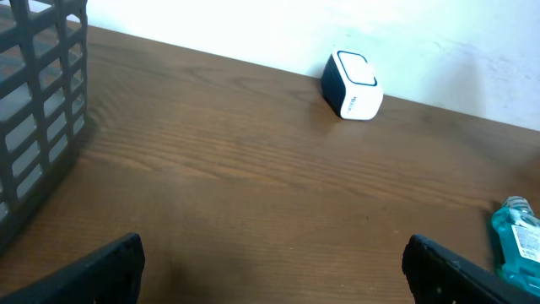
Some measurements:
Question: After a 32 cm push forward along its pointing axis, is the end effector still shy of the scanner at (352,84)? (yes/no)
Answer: yes

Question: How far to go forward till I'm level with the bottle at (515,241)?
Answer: 17.4 cm

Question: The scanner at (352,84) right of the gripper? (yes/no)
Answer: yes

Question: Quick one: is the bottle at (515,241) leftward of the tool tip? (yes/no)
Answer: no

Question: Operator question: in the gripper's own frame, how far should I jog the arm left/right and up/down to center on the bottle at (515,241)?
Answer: 29.2 cm to the right, 16.6 cm down

